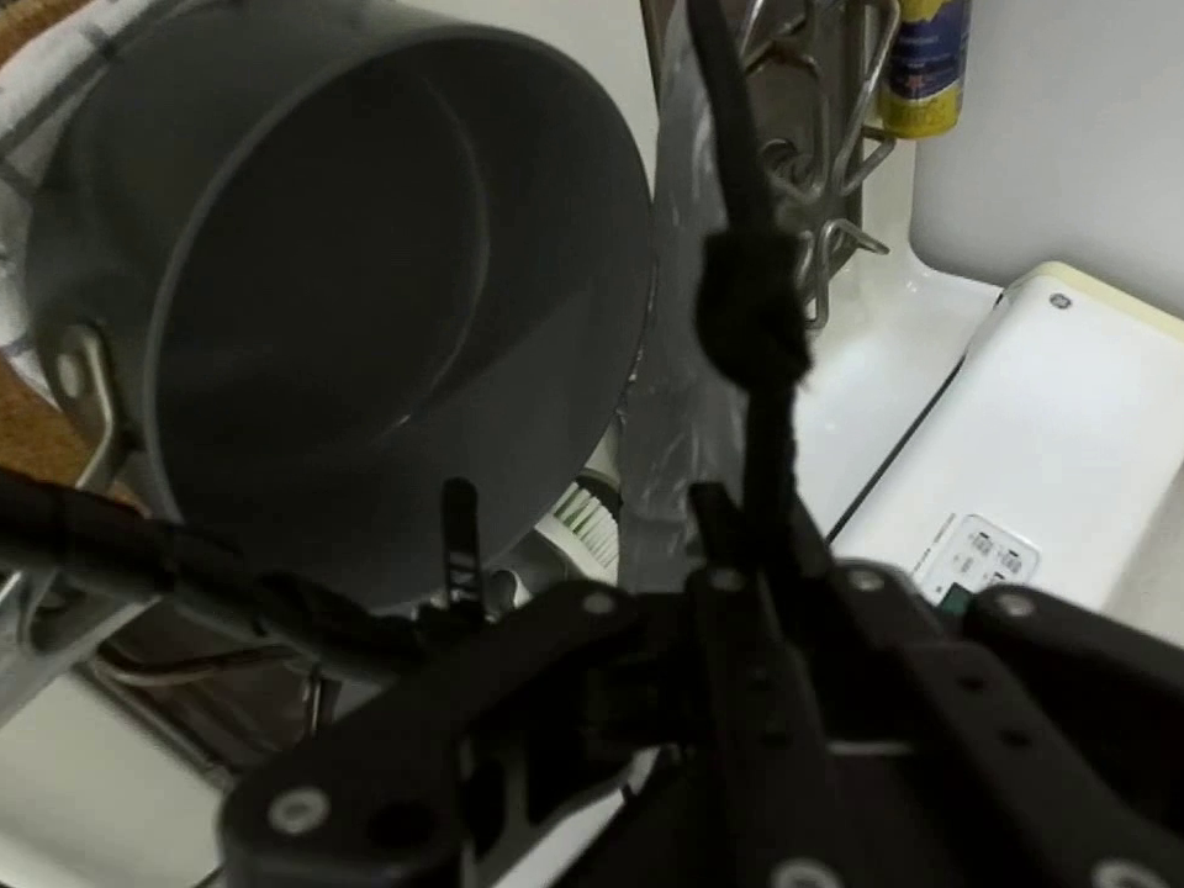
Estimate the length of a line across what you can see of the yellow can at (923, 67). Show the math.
True size ≈ 5.3 cm
Edge pixels: (888, 64), (963, 71)
Apparent size = sqrt((963 - 888)^2 + (71 - 64)^2) = 75 px
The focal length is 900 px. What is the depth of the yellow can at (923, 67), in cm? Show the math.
Depth = focal length * true size / apparent size = 900 * 5.3 / 75 = 63.6 cm
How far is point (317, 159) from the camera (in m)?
0.285
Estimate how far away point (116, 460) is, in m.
0.199
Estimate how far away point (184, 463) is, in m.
0.297
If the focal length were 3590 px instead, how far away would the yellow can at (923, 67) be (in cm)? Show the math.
Depth = focal length * true size / apparent size = 3590 * 5.3 / 75 = 253.7 cm
